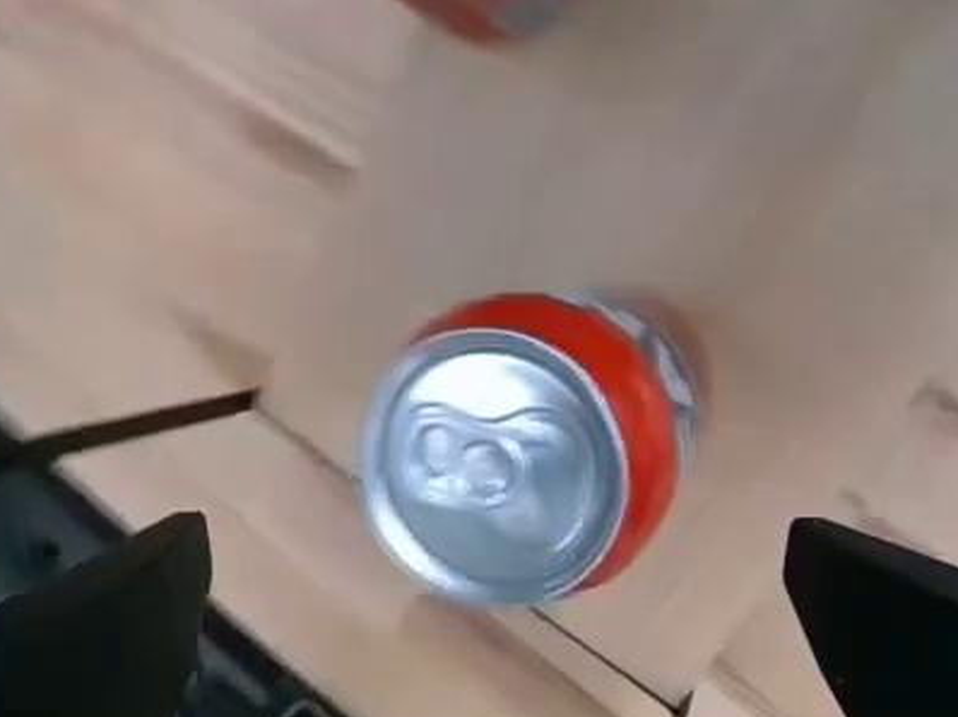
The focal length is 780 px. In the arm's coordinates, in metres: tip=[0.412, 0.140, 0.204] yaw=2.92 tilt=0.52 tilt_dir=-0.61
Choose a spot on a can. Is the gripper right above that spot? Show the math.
Can: at (533, 407)
Going straight down, the gripper lands at: (618, 465)
Error right in the picture ≈ -0.017 m
Error up in the picture ≈ 0.012 m
Picture right, in the arm's axes = (cos(yaw), sin(yaw)) = (cos(2.92), sin(2.92)) = (-0.976, 0.220)
Picture up, in the arm's axes = (-sin(yaw), cos(yaw)) = (-0.220, -0.976)
Move = error right * picture right + error up * picture up = -0.017 * (-0.976, 0.220) + 0.012 * (-0.220, -0.976) = (0.014, -0.015) m
New position = tip + move = (0.412, 0.140) + (0.014, -0.015) = (0.426, 0.125) m
Distance to move = sqrt(0.014^2 + (-0.015)^2) = 0.021 m
Lined up (within 0.02 m)? 0.021 >= 0.02, so no
